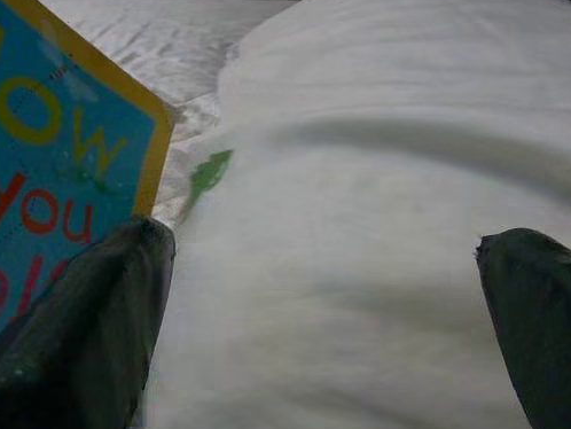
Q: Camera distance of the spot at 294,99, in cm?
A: 24.9 cm.
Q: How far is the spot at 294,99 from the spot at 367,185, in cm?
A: 9.2 cm.
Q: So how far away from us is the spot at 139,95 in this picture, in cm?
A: 27.4 cm.
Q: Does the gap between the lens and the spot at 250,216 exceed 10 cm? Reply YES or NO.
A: YES.
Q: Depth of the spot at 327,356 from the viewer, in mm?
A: 151 mm.
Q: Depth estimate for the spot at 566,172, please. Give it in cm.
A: 14.8 cm.
